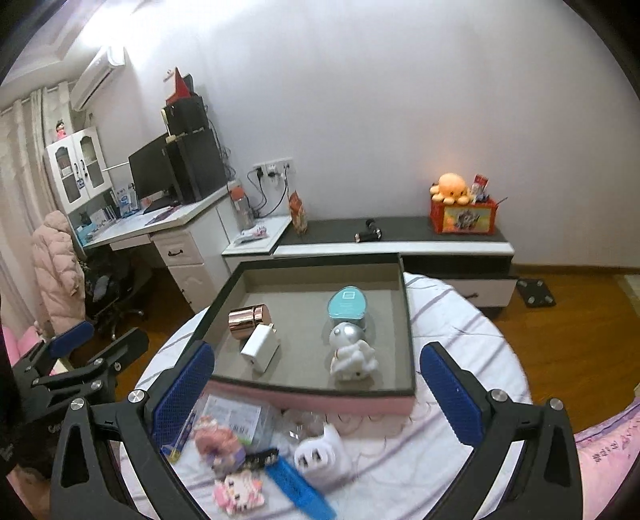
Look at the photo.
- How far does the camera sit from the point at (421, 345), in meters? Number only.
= 0.291
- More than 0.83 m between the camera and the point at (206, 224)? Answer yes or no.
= Yes.
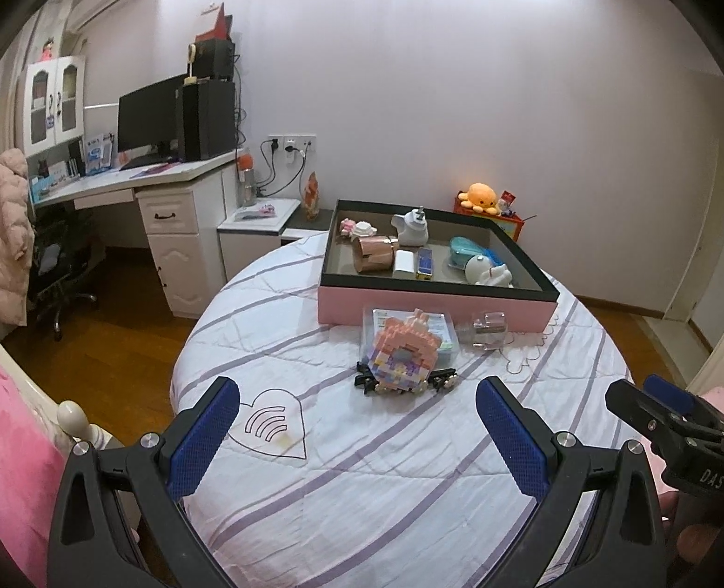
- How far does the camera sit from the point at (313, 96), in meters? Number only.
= 1.129
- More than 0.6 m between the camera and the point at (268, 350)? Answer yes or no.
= No.
